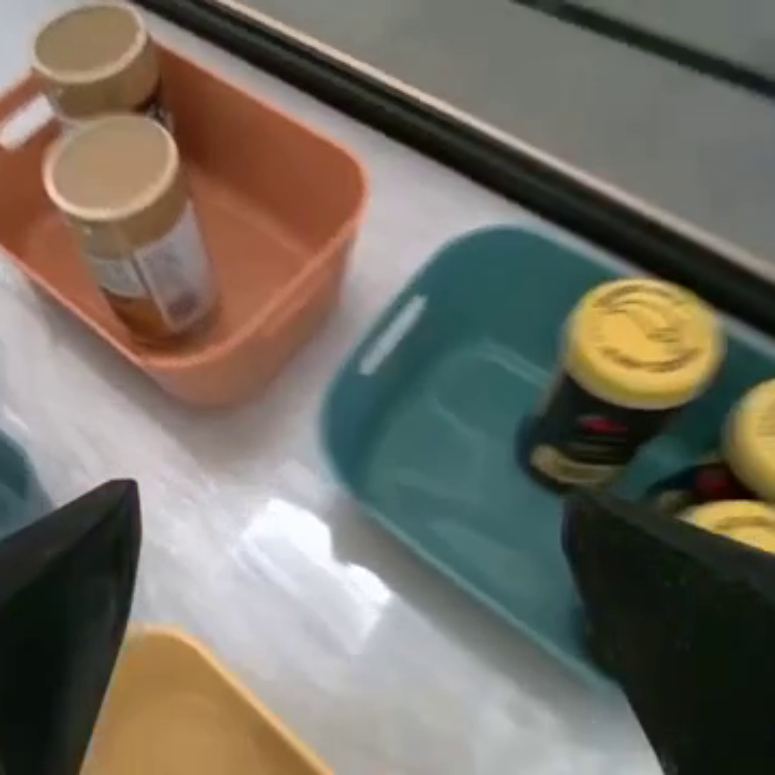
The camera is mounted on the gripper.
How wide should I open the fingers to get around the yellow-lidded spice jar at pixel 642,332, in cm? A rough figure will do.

5 cm

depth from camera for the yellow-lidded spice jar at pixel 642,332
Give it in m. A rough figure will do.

0.25 m

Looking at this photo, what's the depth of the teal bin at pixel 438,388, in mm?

360 mm

